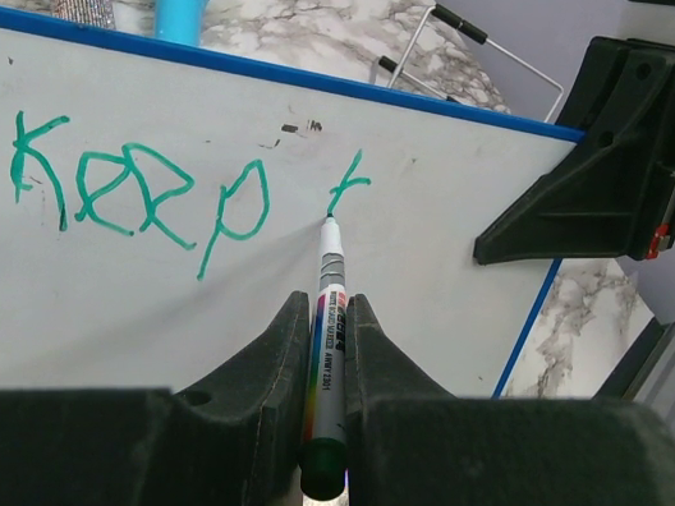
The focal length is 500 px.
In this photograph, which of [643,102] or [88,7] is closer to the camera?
[643,102]

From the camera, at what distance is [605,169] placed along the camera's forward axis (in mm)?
231

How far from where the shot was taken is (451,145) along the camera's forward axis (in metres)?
0.213

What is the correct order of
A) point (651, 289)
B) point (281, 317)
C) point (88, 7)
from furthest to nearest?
1. point (651, 289)
2. point (88, 7)
3. point (281, 317)

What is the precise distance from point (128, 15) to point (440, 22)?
40.7cm

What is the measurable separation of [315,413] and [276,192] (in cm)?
11.6

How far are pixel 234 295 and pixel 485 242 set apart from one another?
0.401 ft

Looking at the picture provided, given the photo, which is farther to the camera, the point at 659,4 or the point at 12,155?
the point at 659,4

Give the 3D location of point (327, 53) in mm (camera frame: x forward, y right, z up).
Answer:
(500, -10, 201)

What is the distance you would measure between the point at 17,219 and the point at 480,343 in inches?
9.03

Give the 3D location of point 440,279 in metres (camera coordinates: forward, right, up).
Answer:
(0.251, 0.052, -0.013)

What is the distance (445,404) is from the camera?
0.115 feet

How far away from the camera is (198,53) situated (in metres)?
0.165

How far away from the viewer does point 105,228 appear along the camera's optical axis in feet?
0.608

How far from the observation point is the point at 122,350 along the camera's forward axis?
0.706ft

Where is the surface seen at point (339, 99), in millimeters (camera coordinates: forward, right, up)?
(187, 1, 58)

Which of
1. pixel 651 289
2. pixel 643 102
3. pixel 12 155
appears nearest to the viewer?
pixel 12 155

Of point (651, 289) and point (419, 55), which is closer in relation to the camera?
point (419, 55)

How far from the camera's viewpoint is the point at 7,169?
16.5cm

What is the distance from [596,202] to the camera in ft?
0.788

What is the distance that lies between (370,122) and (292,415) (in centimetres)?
13.2

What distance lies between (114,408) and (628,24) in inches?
11.21

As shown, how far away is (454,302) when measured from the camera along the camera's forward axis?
0.860 feet
